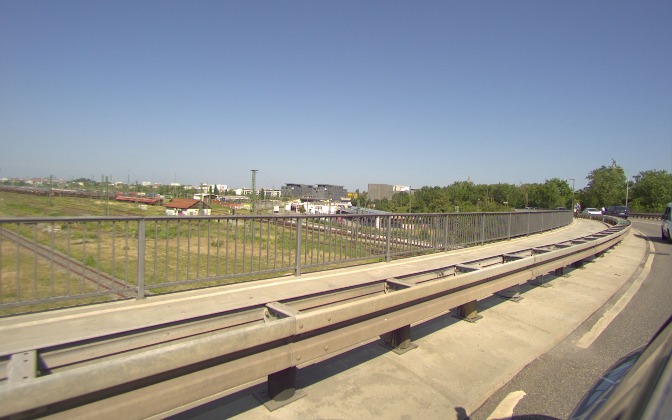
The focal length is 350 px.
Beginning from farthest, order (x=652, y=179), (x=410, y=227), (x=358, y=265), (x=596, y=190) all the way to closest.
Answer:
(x=596, y=190) → (x=652, y=179) → (x=358, y=265) → (x=410, y=227)

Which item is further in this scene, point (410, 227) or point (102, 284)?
point (102, 284)

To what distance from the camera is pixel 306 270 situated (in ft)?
145

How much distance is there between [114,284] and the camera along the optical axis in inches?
1432

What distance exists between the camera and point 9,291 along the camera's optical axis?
30.7 m

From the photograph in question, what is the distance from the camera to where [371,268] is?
47.4 meters

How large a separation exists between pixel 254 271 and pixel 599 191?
72.8m

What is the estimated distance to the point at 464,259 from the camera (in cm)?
802

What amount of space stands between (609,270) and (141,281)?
39487mm

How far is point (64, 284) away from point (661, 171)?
97979 mm

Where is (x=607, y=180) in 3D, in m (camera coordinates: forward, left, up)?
(75.99, -60.24, 5.43)

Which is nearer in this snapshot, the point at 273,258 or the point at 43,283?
the point at 43,283

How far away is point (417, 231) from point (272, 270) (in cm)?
3796

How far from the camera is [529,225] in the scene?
13883mm

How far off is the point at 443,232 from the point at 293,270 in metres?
37.4

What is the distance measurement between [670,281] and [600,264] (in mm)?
1274

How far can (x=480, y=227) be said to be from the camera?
10404 mm

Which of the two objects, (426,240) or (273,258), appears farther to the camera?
(273,258)

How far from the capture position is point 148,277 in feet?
124

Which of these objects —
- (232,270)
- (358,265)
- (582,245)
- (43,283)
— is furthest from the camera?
(358,265)

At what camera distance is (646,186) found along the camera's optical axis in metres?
62.9

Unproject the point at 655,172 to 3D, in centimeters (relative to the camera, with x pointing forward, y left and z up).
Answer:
(6991, -6509, 652)

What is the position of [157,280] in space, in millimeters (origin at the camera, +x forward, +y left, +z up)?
(37154, 18629, -7662)
